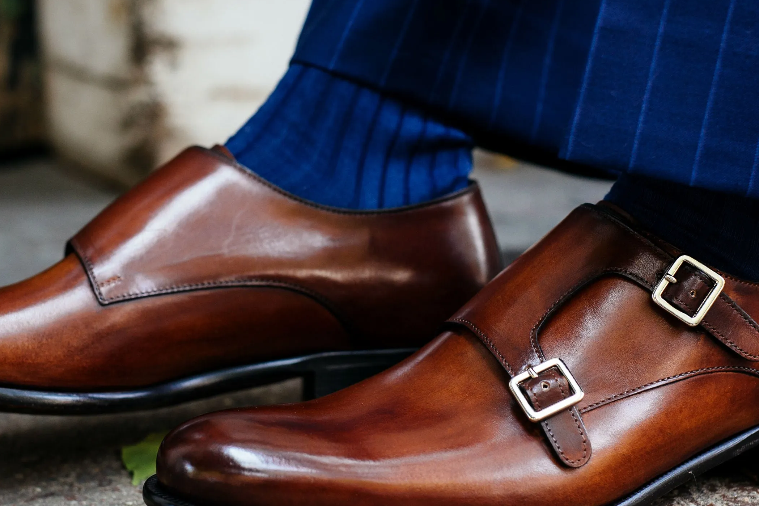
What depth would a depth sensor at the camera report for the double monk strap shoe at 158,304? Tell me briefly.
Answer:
Roughly 70.7cm from the viewpoint.
